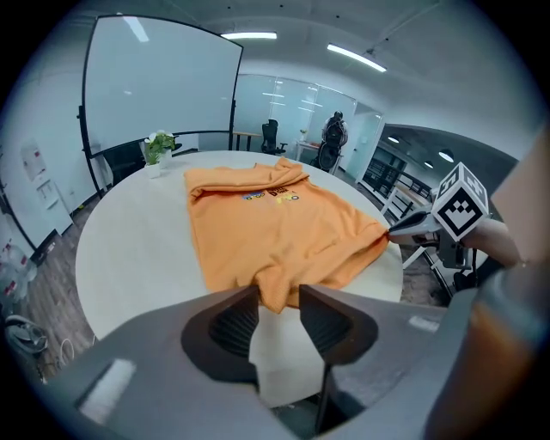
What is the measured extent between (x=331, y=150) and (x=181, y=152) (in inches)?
159.14

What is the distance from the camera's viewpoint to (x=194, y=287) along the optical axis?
13.7cm

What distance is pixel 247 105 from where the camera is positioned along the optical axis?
273.5cm

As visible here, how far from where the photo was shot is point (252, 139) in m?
3.317

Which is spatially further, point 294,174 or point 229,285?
point 294,174

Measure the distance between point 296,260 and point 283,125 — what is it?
393.5cm

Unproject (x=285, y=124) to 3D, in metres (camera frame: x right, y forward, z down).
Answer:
(0.253, 3.017, -2.675)

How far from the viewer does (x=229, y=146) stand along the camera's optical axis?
1238 mm

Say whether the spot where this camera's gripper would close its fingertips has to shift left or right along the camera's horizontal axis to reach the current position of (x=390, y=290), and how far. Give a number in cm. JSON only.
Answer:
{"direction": "right", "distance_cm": 20.5}

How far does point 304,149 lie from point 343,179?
1.499 meters

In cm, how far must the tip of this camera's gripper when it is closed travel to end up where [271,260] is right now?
6.9

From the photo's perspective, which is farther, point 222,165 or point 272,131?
point 272,131

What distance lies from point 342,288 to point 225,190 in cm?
29.6

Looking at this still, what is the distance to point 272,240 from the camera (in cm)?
21.3

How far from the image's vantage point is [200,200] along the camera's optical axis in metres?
0.252

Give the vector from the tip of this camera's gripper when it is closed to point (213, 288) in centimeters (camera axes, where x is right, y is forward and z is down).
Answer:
(-8.6, 3.2, 2.8)

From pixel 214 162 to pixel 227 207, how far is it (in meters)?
0.375

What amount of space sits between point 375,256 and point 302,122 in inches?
154.57

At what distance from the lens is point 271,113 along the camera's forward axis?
112.37 inches

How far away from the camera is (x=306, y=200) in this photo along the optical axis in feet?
1.131

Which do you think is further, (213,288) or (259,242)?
(259,242)

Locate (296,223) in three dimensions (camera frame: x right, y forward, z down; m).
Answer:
(0.040, 0.260, 0.001)

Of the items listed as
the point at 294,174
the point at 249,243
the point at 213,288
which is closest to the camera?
the point at 213,288

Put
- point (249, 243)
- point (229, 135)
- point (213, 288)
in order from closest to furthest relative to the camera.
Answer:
1. point (213, 288)
2. point (249, 243)
3. point (229, 135)

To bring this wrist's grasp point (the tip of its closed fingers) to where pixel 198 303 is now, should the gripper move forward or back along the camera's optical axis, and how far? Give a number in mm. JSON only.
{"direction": "back", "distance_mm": 51}

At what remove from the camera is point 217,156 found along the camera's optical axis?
592 millimetres

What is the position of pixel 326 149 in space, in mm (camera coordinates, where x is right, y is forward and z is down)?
(854, 1977, -1269)
